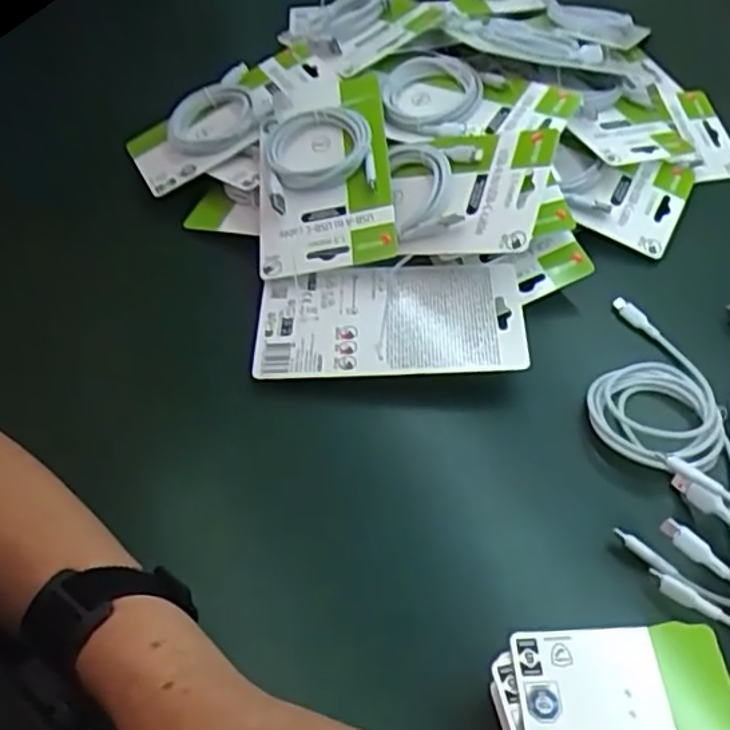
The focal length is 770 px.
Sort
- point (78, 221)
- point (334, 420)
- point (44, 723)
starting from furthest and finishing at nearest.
point (78, 221) > point (334, 420) > point (44, 723)

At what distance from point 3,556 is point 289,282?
27.6 centimetres

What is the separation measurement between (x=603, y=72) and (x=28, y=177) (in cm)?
46.8

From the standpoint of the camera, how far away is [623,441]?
476mm

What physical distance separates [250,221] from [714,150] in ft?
1.332

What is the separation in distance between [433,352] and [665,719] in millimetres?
249

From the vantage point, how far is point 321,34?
0.666 metres

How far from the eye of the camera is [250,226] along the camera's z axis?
58.7cm

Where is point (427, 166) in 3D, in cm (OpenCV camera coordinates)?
(4.6, -14.8, 57.5)

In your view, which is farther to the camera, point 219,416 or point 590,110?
point 590,110

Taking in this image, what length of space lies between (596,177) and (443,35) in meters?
0.176

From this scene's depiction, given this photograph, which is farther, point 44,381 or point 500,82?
point 500,82

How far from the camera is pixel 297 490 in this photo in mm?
560

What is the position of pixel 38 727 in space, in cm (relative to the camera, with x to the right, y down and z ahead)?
(-14.2, 15.7, 33.4)

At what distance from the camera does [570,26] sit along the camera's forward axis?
723mm

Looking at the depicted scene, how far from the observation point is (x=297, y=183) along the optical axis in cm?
57.3

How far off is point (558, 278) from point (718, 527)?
203 mm

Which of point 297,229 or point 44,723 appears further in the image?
point 297,229

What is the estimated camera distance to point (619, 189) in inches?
24.25

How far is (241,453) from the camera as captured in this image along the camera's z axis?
549 millimetres

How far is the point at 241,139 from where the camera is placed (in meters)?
0.610

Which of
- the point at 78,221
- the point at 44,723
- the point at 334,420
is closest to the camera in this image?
the point at 44,723

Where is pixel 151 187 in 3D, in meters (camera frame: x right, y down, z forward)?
(-0.168, -0.140, 0.610)
